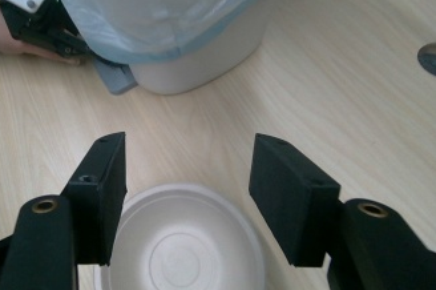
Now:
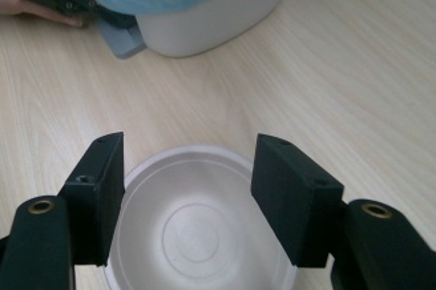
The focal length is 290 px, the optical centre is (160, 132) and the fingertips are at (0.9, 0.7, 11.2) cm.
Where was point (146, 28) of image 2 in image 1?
[138, 71]
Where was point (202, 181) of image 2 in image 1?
[186, 213]
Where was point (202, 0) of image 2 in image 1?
[186, 53]
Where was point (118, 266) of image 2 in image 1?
out of view
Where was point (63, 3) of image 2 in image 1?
[62, 48]
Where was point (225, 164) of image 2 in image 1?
[206, 200]
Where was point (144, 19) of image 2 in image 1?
[136, 65]
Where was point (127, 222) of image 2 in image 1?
[118, 249]
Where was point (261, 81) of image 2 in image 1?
[241, 118]
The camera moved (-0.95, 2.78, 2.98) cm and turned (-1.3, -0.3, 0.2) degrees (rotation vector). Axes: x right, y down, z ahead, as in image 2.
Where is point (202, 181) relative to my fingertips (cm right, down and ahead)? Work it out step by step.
Match in image 1: (186, 213)
Lens distortion: small
Without the rotation = (186, 213) rotated by (1.3, 0.3, -0.2) degrees = (188, 206)
Parallax in y = 206 − 181 = 25 px
Pixels from centre = 206 − 132 = 74 px
Depth = (focal length × move down − pixels from centre × move ahead) ÷ parallax = (290 × 2.78 − 74 × 2.98) ÷ 25 = (806.2 − 220.52) ÷ 25 = 585.68 ÷ 25 = 23.4 cm
Right of the camera = (x − centre x) × depth ÷ focal length = (202 − 160) × 23.4 ÷ 290 = 3.4 cm
Down from the camera = (y − centre y) × depth ÷ focal length = (181 − 132) × 23.4 ÷ 290 = 4.0 cm
Offset = (right, down, depth) − fingertips = (3.4, 4.0, 23.4) − (0.9, 0.7, 11.2) = (2.5, 3.3, 12.2) cm
If I closed now, would that point be between the fingertips? no
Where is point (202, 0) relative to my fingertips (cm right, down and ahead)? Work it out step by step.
Match in image 1: (186, 53)
Lens distortion: small
Without the rotation = (186, 53) rotated by (1.3, 0.3, -0.2) degrees = (187, 46)
Parallax in y = 46 − 0 = 46 px
Pixels from centre = 46 − 132 = -86 px
Depth = (focal length × move down − pixels from centre × move ahead) ÷ parallax = (290 × 2.78 − (-86) × 2.98) ÷ 46 = (806.2 − (-256.28)) ÷ 46 = 1062.48 ÷ 46 = 23.1 cm
Right of the camera = (x − centre x) × depth ÷ focal length = (202 − 160) × 23.1 ÷ 290 = 3.3 cm
Down from the camera = (y − centre y) × depth ÷ focal length = (0 − 132) × 23.1 ÷ 290 = -10.5 cm
Offset = (right, down, depth) − fingertips = (3.3, -10.5, 23.1) − (0.9, 0.7, 11.2) = (2.4, -11.2, 11.9) cm
If I closed now, would that point be between the fingertips? no
